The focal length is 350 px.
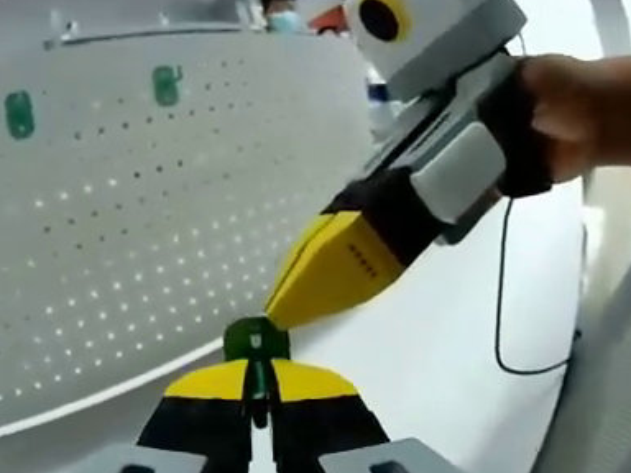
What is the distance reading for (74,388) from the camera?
0.29 m

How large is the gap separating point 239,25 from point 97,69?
2.63 m

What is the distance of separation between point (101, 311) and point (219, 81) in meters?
0.28

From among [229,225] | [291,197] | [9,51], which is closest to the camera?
[229,225]

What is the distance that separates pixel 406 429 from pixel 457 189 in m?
0.25

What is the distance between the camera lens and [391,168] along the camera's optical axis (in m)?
0.12

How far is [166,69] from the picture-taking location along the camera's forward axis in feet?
1.01

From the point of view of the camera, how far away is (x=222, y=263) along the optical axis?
402 millimetres

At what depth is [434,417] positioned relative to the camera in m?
0.27

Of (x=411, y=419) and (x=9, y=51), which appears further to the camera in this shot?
(x=9, y=51)

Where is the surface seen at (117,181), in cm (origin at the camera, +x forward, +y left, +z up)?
(29.6, 19.0, 5.1)

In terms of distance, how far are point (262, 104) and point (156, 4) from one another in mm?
2979

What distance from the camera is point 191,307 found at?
0.38 m

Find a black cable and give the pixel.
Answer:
(498, 321)

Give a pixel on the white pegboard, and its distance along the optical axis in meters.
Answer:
(101, 230), 0.293 meters

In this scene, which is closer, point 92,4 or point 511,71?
point 511,71

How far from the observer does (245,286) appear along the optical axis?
433mm

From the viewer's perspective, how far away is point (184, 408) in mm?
74

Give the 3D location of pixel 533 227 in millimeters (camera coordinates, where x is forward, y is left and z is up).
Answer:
(592, -432, 4)
